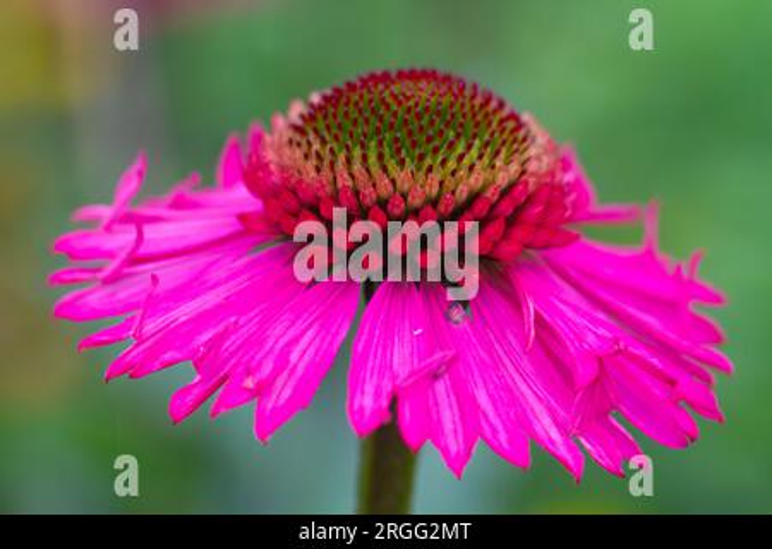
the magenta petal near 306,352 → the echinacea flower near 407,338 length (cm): 1.1
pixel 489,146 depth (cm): 20.0
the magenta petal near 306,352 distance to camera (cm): 17.9
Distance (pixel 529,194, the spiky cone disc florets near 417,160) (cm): 1.6
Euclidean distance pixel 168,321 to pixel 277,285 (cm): 1.4
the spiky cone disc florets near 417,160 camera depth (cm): 19.2
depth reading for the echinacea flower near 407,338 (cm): 17.9
